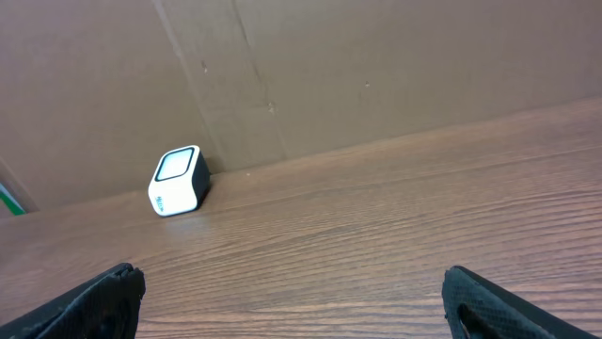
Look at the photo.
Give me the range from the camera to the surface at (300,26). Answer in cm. 53.2 centimeters.
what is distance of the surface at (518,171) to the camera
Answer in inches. 15.7 inches.
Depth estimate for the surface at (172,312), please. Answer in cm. 35.4 centimeters.
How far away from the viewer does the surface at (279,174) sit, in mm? 601 millimeters.
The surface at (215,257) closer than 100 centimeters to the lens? Yes.
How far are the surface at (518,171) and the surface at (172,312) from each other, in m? 0.469 meters.
